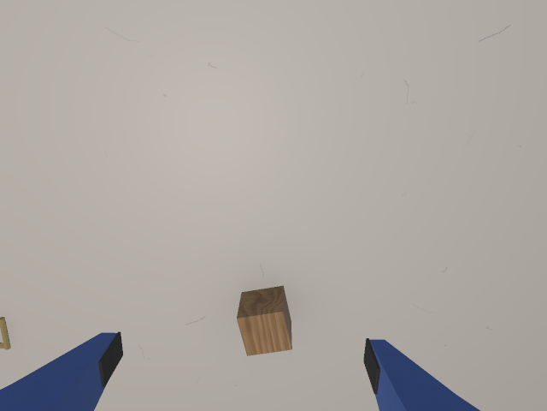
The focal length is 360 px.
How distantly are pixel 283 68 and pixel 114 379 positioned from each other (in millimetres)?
216

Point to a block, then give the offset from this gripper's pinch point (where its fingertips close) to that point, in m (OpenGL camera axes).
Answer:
[265,321], offset (0.008, -0.003, -0.040)

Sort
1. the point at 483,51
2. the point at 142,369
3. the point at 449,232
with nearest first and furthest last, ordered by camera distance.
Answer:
the point at 483,51, the point at 449,232, the point at 142,369

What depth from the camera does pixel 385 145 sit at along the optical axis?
0.18 metres

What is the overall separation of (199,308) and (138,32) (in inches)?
5.81

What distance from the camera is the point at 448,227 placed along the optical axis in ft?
0.63

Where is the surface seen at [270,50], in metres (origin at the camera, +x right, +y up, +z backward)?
(-0.001, 0.070, -0.165)

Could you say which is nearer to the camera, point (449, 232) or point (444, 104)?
point (444, 104)

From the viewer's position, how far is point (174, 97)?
0.568 ft

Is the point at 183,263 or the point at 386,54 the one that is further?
the point at 183,263

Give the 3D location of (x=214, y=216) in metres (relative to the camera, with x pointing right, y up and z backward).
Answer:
(-0.031, -0.006, -0.194)

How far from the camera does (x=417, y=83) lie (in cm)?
16.8

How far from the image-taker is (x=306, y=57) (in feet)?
0.54

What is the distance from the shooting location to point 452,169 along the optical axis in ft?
0.60

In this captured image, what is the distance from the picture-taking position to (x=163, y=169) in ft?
0.61

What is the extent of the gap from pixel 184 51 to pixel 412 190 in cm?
12.9

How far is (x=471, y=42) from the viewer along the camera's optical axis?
6.37 inches

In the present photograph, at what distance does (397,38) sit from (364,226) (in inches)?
3.59
